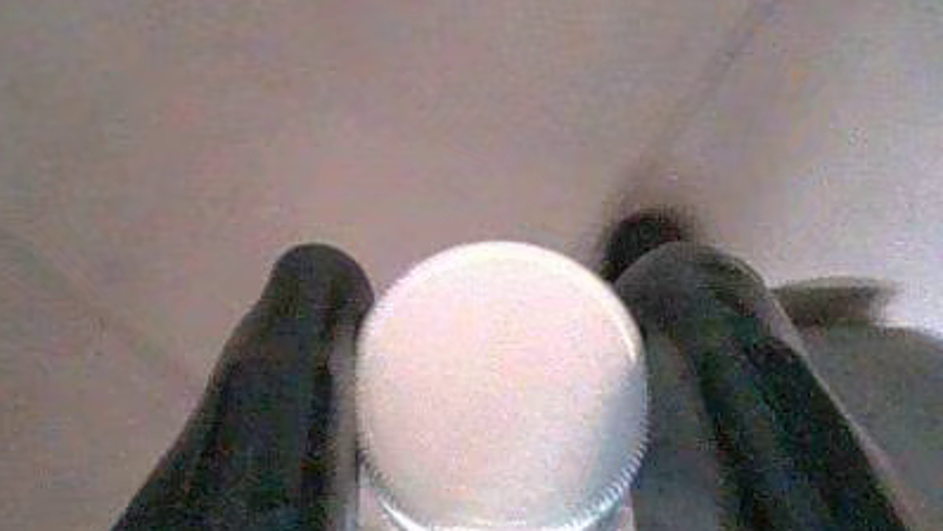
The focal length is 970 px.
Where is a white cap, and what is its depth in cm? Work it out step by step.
Position in the image: (498, 392)
Edges: (356, 401), (645, 401)
Size in pixels = 645 - 356 = 289 px
Physical size: about 2.6 cm
Distance from the camera = focal length * physical size / size in pixels = 970 * 2.6 / 289 = 8.7 cm
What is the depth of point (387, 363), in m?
0.08
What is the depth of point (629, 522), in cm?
9.3
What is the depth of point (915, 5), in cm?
58.0
